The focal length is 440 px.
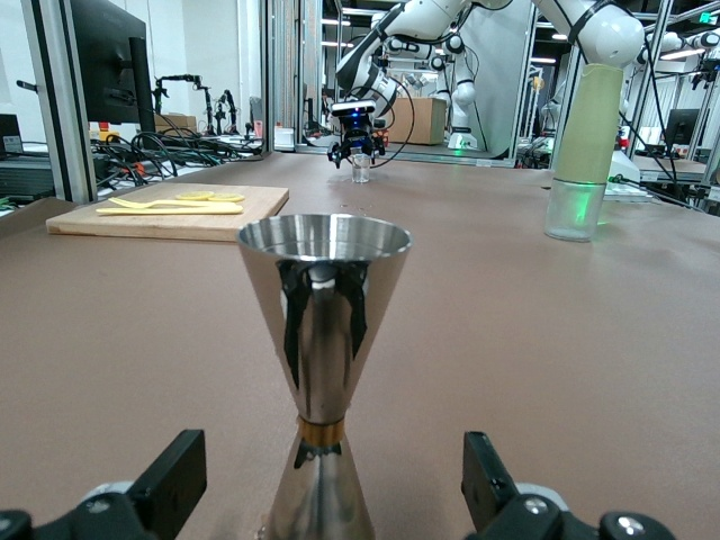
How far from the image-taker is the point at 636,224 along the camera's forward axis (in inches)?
30.40

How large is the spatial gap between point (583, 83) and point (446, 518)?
598 mm

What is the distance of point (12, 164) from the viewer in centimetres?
65.9

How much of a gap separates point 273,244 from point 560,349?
258 mm

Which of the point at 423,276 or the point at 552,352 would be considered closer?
the point at 552,352

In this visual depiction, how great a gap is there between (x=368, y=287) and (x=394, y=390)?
0.162 metres

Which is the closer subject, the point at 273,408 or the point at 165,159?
the point at 273,408

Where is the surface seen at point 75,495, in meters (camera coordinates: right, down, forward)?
(-0.115, 0.088, 0.173)

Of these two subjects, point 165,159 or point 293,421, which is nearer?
point 293,421

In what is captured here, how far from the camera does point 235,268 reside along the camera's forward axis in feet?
1.420

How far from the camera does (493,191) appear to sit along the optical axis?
106.5 centimetres

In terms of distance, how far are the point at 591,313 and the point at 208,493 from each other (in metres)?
0.336

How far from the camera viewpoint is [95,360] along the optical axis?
264mm

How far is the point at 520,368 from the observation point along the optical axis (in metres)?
0.284

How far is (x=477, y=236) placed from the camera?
61.4 centimetres

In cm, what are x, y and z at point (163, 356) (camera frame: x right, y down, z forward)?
(-12.7, 5.1, 27.4)

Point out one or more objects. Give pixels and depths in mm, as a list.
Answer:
- steel jigger [323, 326]: 107 mm
- green sleeve [585, 135]: 582 mm

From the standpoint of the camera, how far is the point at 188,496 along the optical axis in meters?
0.136
